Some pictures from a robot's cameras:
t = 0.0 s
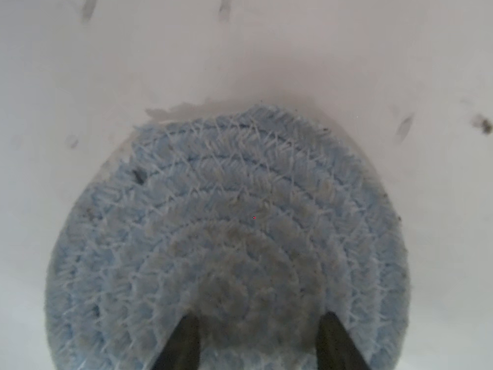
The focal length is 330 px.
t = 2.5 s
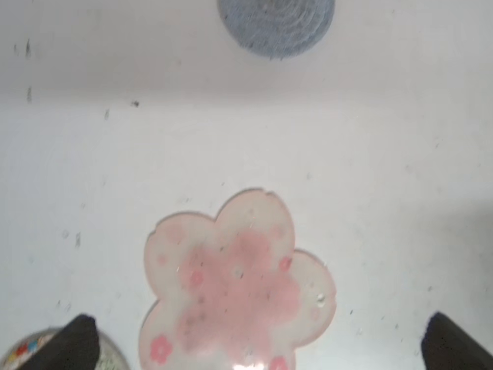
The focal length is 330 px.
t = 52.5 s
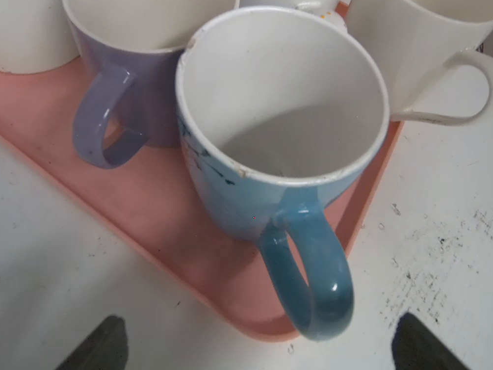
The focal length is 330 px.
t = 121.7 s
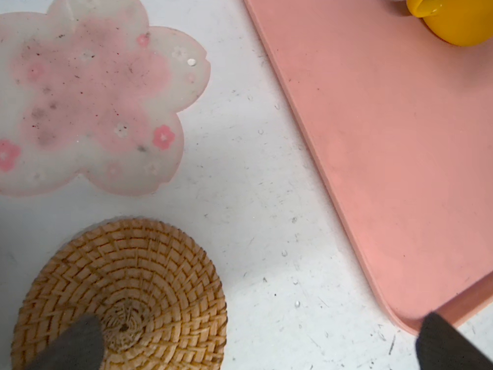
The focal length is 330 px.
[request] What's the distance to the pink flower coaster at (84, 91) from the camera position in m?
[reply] Depth: 0.216 metres.
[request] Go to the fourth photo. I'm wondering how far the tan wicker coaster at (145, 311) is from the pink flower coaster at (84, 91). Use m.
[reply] Around 0.134 metres, point to point.
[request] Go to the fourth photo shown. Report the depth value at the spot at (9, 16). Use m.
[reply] I'd estimate 0.217 metres.
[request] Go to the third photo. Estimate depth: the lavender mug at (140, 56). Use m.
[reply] Somewhere near 0.143 metres.
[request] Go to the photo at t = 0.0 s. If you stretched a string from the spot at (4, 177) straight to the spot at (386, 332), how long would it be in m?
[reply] The distance is about 0.120 metres.
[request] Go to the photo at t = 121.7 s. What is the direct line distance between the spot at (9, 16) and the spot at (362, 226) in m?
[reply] I get 0.276 metres.
